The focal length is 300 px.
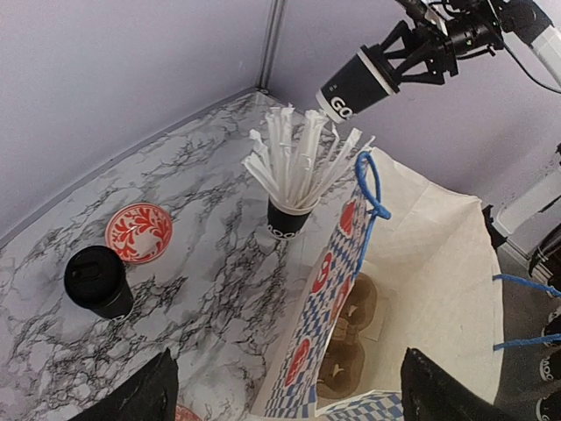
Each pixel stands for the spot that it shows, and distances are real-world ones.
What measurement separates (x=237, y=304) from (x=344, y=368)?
19.5 cm

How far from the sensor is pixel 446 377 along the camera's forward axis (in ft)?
0.22

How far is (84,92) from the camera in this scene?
1.456ft

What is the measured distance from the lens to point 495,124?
0.57m

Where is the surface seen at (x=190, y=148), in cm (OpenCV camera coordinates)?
(-22.1, -15.7, 65.2)

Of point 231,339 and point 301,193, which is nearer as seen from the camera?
point 231,339

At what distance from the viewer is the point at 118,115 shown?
0.55 meters

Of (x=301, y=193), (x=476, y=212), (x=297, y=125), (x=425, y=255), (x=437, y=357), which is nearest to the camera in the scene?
(x=437, y=357)

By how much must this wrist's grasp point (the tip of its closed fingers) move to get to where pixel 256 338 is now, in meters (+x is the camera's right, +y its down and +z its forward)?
(-0.047, 0.136, 0.336)

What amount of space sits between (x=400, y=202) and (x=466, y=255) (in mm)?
103

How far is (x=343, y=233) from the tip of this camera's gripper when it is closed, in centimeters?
25.3

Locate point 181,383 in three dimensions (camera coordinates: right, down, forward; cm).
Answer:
(-15.1, 24.1, 36.2)

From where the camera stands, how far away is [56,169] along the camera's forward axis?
0.48 meters

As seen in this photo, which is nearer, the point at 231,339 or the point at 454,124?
the point at 231,339

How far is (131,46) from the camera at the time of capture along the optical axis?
469 mm

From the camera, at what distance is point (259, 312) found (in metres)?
0.46

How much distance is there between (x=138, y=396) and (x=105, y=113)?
623 millimetres

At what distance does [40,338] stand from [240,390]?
337mm

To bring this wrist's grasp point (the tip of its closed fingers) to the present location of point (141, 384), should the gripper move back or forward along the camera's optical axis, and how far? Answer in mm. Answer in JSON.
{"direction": "back", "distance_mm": 24}

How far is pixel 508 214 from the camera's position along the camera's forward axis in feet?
1.47

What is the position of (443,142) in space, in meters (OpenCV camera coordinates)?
(0.413, -0.194, 0.688)

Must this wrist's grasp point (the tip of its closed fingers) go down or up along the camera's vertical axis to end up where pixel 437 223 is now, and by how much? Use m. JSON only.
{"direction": "up", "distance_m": 0.045}

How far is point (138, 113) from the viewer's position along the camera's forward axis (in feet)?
1.94

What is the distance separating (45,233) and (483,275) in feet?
2.29

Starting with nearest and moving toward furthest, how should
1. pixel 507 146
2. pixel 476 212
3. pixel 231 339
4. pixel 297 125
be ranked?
pixel 476 212 < pixel 231 339 < pixel 507 146 < pixel 297 125

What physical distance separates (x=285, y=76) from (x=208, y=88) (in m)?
0.26

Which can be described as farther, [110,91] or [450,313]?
[110,91]
